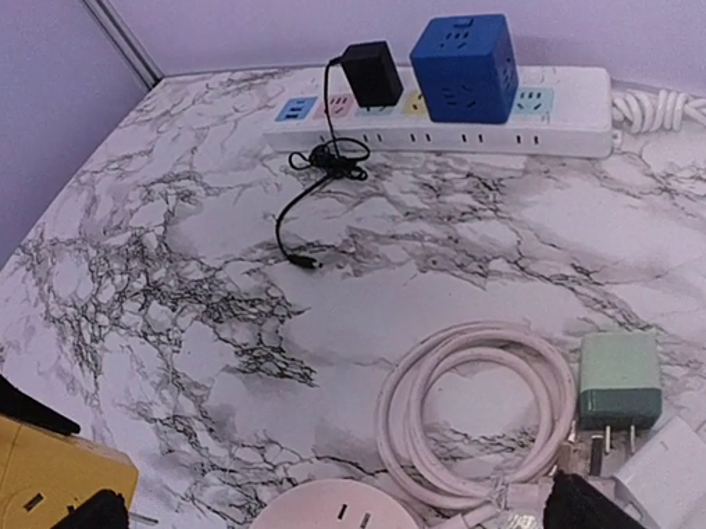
Out of pixel (x=243, y=79) and pixel (x=635, y=335), which is closer in? Tell me briefly. Pixel (x=635, y=335) is closest.
What's the range from the camera to pixel (x=307, y=242) (centimeters)? Tell me briefly. I'd say 36.4 centimeters.
Please tell me the depth of pixel (x=38, y=240) as seen from the camera. I need it in centimeters. Tell me briefly. Roughly 55.5 centimeters from the viewpoint.
Straight-line distance, pixel (x=334, y=92) to pixel (x=307, y=242) (centimeters)? Tell me briefly. Looks like 15.5 centimeters.
what is distance of pixel (x=409, y=406) to the camera
I need it in centimeters. Tell me briefly. Its depth is about 25.1 centimeters.
Between pixel (x=438, y=113) and pixel (x=409, y=406), how far is it (centimeters)? Tell me briefly. About 20.8 centimeters apart.
